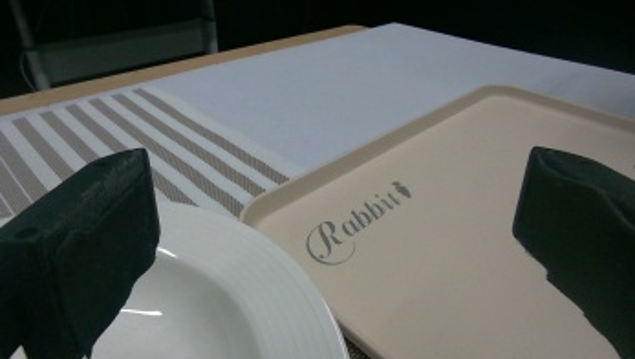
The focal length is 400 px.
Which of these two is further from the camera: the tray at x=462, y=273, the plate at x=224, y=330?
tray
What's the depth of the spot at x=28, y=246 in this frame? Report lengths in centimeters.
5.6
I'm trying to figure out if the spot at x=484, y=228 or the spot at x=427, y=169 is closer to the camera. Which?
spot at x=484, y=228
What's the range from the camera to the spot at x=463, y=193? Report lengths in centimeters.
29.7
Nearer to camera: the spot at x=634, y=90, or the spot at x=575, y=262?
spot at x=575, y=262
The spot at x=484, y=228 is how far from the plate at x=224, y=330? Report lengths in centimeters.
18.1
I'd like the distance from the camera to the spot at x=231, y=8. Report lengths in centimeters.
185.4
